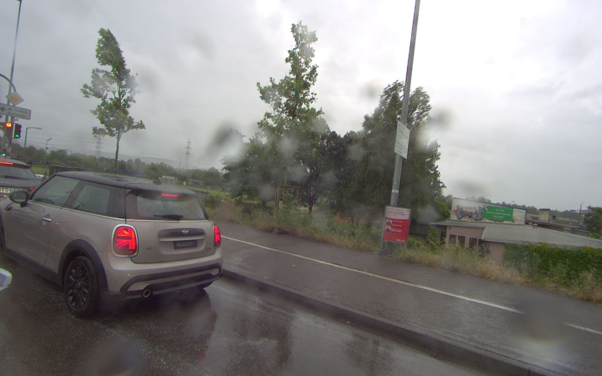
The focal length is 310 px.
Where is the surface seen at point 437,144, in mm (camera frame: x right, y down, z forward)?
(14107, -5208, 32201)

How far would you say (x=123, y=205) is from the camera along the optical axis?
3265 mm

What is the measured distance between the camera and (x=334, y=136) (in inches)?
1567

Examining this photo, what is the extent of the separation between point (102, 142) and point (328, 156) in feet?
97.7

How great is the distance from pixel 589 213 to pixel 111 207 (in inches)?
3889

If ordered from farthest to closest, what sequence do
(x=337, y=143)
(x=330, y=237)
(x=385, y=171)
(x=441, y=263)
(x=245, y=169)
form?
1. (x=245, y=169)
2. (x=337, y=143)
3. (x=385, y=171)
4. (x=330, y=237)
5. (x=441, y=263)

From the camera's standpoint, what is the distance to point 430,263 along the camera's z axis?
7579mm

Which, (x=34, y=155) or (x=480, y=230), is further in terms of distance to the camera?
(x=480, y=230)

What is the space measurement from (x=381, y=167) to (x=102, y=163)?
81.5 ft

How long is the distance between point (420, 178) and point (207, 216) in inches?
1293

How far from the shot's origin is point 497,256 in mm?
16617

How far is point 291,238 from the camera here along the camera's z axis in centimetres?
895

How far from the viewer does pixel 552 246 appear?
50.3ft

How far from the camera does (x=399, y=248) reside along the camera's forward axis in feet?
27.2

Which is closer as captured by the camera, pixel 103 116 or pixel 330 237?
pixel 330 237

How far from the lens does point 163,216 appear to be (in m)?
3.63

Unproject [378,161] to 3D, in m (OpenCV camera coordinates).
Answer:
(8.67, -3.84, 35.23)

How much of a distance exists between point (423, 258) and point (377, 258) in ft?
3.60

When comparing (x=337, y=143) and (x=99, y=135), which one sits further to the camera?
(x=337, y=143)

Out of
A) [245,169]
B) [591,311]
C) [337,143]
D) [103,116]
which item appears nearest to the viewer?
[591,311]

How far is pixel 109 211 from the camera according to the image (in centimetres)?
311

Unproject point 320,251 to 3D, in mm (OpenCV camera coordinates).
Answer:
(452, 1313, 7686)

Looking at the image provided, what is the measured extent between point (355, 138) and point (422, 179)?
9.87m
